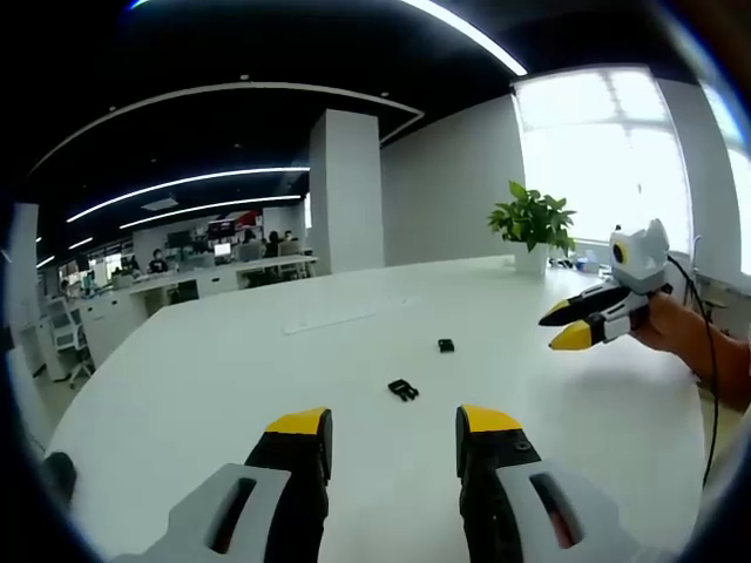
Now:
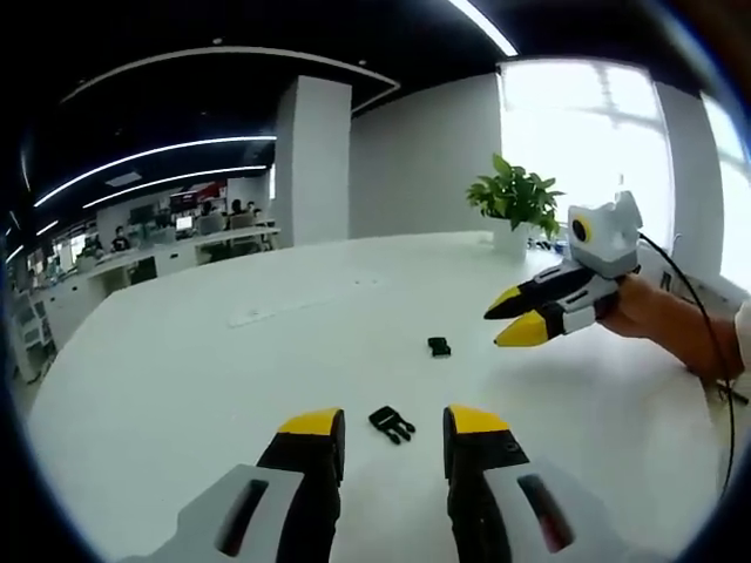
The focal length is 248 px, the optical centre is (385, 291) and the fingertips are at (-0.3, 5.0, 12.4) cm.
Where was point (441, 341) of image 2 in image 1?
[448, 342]
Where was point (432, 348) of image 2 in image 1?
[440, 348]
